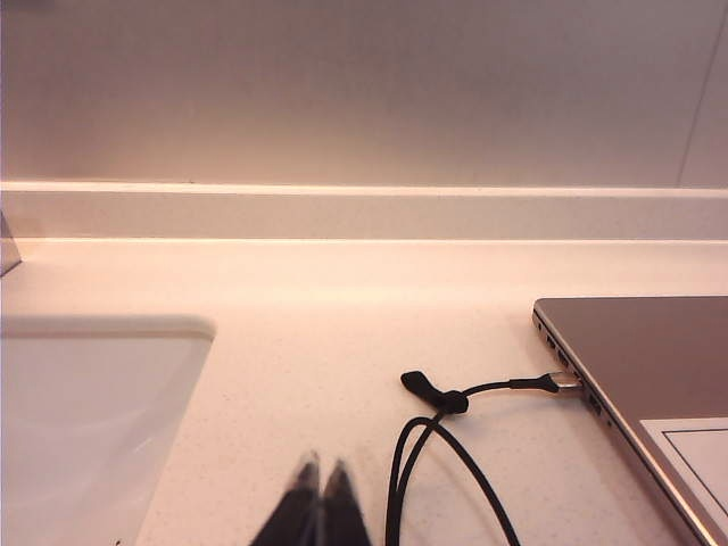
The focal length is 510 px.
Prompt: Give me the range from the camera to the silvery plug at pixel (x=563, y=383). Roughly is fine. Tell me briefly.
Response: Around 30 cm.

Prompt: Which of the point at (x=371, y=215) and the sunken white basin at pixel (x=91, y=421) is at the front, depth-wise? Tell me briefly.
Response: Closer: the sunken white basin at pixel (x=91, y=421)

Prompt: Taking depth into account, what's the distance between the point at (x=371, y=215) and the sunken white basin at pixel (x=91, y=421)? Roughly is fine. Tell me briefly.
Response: Looks like 31 cm.

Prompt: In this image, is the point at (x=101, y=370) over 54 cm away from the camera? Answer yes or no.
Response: No

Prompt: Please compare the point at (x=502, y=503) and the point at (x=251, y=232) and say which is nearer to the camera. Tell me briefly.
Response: The point at (x=502, y=503) is the nearer one.

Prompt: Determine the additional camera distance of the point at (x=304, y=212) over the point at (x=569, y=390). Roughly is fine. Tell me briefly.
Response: The point at (x=304, y=212) sits 21 cm further back.

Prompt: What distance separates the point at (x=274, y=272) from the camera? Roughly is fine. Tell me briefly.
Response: Approximately 46 cm.

